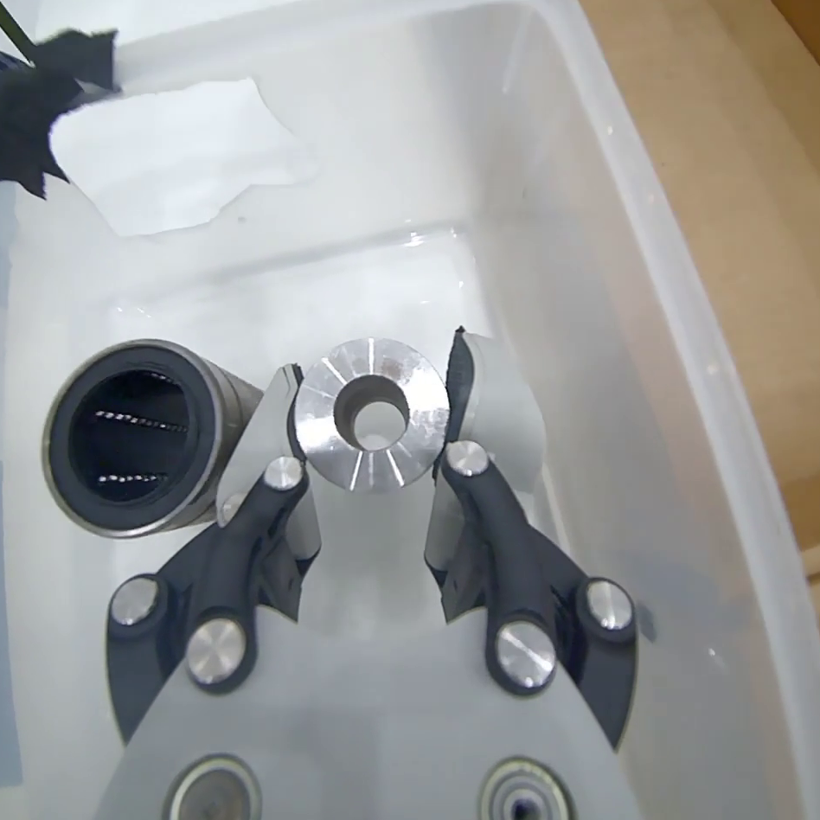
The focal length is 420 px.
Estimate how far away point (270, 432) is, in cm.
10.3
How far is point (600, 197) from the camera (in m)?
0.090
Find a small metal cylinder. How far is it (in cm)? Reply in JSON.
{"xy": [144, 430], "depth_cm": 12.7}
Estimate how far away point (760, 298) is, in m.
0.167
